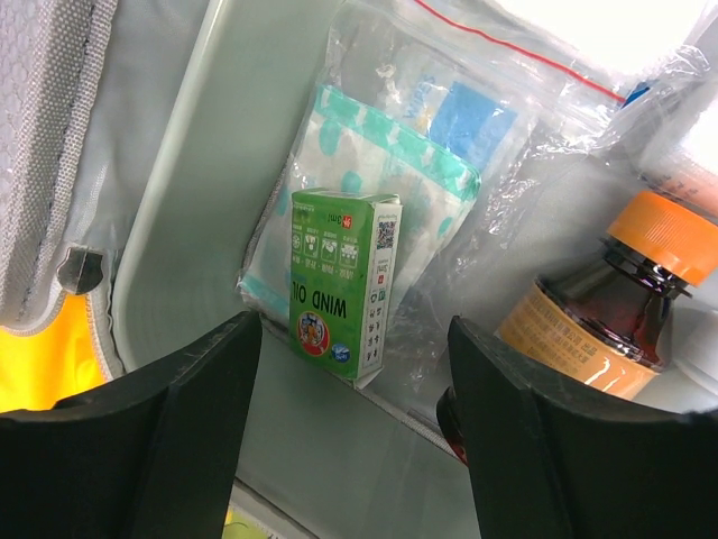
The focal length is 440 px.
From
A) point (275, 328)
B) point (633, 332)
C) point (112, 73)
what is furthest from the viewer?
point (275, 328)

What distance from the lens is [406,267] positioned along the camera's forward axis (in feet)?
0.48

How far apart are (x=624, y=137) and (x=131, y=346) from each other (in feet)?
0.53

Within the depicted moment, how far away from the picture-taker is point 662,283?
0.12 metres

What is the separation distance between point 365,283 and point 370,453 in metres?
0.07

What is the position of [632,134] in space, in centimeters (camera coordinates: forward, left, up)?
(13.3, -8.3, 4.2)

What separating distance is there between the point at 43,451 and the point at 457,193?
0.12 meters

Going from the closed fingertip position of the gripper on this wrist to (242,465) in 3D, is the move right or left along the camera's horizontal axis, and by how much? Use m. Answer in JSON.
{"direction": "left", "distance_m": 0.032}

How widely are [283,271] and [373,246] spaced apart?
0.06 metres

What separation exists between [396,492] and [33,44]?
160 mm

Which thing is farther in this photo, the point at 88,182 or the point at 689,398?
the point at 689,398

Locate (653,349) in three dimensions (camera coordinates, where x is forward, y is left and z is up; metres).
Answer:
(0.123, -0.083, -0.022)

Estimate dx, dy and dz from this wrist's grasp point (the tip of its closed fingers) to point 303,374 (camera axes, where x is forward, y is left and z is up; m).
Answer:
(0.029, 0.021, -0.025)

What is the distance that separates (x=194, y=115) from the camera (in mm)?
107

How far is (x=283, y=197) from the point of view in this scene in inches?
6.46

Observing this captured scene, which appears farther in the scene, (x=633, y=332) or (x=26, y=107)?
(x=633, y=332)

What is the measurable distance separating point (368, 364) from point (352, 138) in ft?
0.25

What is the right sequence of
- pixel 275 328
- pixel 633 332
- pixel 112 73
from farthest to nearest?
pixel 275 328
pixel 633 332
pixel 112 73

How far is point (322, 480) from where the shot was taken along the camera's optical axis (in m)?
0.14

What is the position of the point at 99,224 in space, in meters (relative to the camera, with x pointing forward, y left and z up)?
(0.110, 0.066, 0.012)

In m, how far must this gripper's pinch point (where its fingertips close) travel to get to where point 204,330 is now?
0.06

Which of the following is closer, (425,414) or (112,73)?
(112,73)

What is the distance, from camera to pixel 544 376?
91 mm

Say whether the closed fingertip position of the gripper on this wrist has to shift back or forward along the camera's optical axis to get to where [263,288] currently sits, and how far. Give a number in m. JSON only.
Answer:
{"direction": "forward", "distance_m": 0.031}

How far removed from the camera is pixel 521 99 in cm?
13.5

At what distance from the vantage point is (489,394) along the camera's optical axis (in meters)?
0.10

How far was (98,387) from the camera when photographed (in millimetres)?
84
